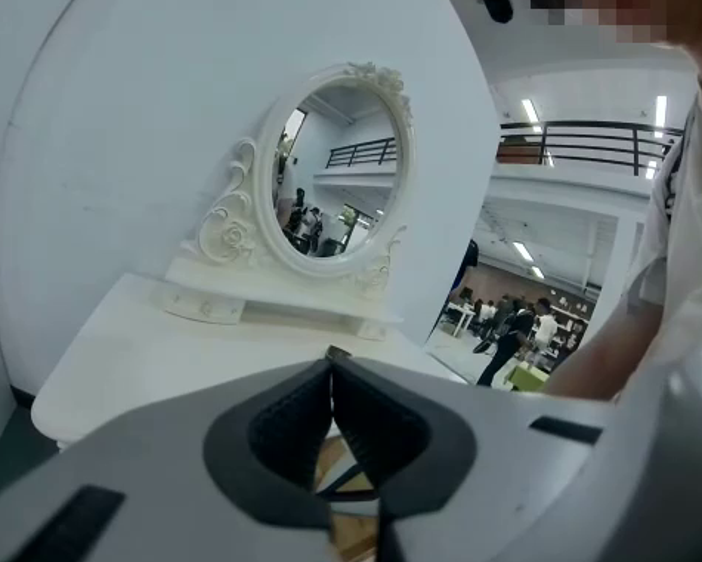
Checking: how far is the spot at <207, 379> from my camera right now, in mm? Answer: 312 mm
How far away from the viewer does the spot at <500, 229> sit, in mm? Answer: 3890 mm
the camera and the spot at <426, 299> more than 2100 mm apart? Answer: No
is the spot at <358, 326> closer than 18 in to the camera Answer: No
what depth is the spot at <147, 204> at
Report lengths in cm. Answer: 39.5 cm
